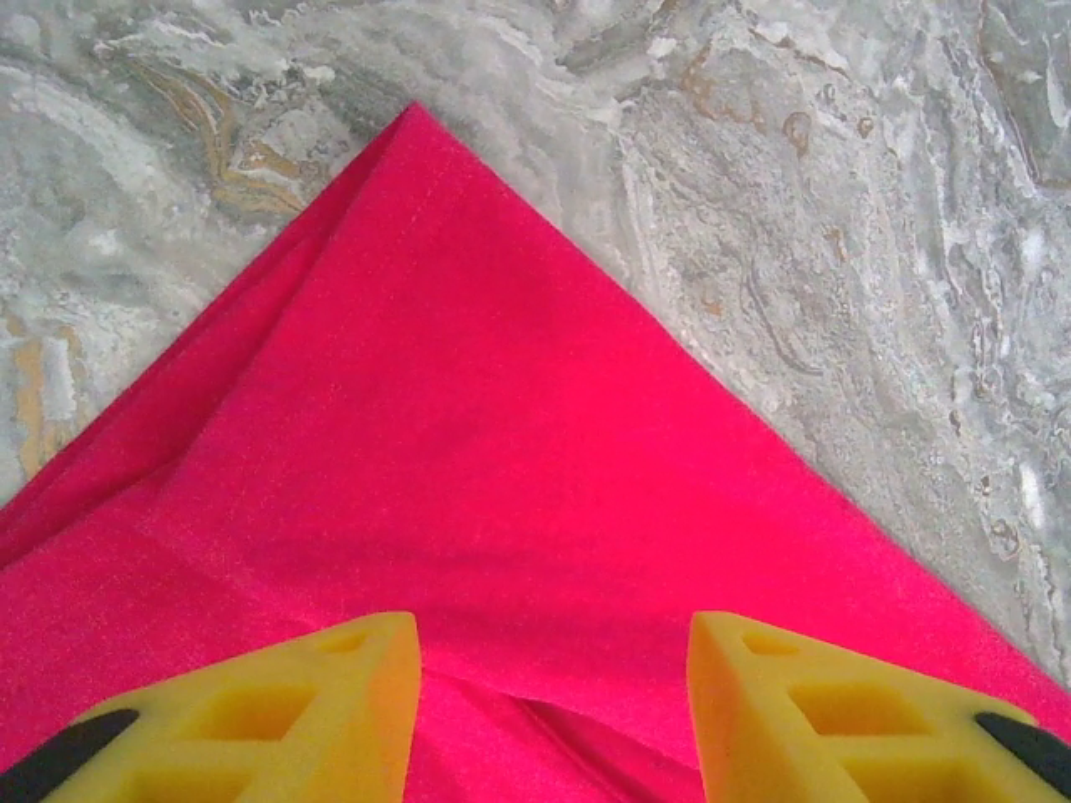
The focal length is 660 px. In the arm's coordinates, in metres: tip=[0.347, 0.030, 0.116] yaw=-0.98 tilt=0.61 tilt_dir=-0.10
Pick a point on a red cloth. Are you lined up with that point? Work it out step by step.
Red cloth: pixel (422, 414)
Spot straight below the gripper: (416, 538)
Offset right in the picture ≈ 0.002 m
Offset up in the picture ≈ 0.034 m
Picture right, in the arm's axes = (cos(yaw), sin(yaw)) = (cos(-0.98), sin(-0.98)) = (0.557, -0.830)
Picture up, in the arm's axes = (-sin(yaw), cos(yaw)) = (0.830, 0.557)
Move = offset right × picture right + offset up × picture up = 0.002 × (0.557, -0.830) + 0.034 × (0.830, 0.557) = (0.029, 0.017) m
Target = tip + move = (0.347, 0.030) + (0.029, 0.017) = (0.376, 0.047) m
Distance to move = √(0.029² + 0.017²) = 0.034 m
Lined up (within 0.02 m)? 0.034 ≥ 0.02, so no
